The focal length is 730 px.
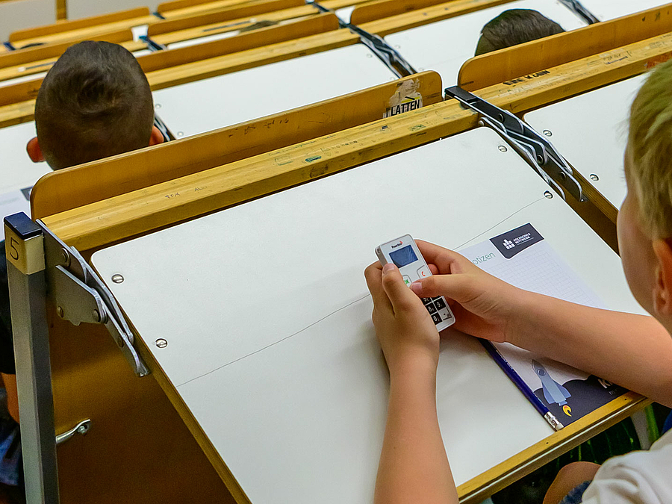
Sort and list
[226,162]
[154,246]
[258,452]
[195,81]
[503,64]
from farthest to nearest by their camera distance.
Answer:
[195,81] > [503,64] > [226,162] > [154,246] > [258,452]

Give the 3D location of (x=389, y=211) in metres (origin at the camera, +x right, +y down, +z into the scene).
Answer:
(0.09, -0.06, 1.16)

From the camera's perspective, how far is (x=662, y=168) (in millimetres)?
668

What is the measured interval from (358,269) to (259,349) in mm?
202

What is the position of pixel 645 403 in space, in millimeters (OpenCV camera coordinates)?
(434, 213, 998)

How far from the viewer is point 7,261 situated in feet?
3.50

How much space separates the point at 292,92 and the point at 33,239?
99 centimetres

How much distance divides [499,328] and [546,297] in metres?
0.09

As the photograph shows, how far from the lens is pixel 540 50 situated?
4.98 ft

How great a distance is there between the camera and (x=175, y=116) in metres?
1.78

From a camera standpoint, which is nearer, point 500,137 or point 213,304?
point 213,304

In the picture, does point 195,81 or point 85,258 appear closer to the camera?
point 85,258

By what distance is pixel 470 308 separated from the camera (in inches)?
39.3

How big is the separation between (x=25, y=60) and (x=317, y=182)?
1741 millimetres

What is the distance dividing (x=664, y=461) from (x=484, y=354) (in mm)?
364

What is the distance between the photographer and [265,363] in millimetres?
961

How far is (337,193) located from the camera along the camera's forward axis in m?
1.17

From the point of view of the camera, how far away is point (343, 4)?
294 cm

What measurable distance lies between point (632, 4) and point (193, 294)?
2044 millimetres

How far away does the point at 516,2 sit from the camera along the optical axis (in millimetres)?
2448

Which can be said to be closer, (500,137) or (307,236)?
(307,236)

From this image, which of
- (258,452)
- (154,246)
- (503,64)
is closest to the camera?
(258,452)

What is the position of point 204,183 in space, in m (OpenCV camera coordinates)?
(-0.20, -0.11, 1.13)
